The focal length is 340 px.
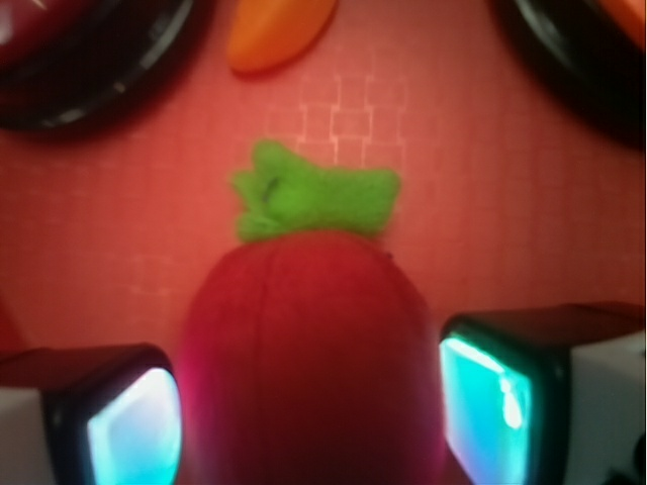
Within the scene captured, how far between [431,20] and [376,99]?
1.03 inches

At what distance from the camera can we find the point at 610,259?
7.4 cm

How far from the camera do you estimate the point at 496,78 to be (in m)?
0.079

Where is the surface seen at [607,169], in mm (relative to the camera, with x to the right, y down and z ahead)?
(74, -19, 75)

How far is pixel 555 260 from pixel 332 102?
0.217ft

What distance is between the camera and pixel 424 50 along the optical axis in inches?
3.22

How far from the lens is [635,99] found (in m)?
0.065

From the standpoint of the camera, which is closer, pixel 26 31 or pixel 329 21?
pixel 26 31

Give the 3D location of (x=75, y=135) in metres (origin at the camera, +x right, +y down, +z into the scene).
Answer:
(-0.065, -0.031, 0.089)

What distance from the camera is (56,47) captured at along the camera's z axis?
0.066 meters

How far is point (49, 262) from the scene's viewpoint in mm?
88

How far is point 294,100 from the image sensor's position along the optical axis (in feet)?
0.276

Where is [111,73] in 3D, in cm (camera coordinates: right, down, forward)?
(-4.7, -4.2, 7.6)

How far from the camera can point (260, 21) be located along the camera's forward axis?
7.7 centimetres

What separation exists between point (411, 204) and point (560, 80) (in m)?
0.047

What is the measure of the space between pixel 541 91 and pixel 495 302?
2.12 inches

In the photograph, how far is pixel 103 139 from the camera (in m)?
0.089

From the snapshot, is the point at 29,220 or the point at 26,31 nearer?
the point at 26,31

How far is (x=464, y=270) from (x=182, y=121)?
80mm

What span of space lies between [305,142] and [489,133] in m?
0.045
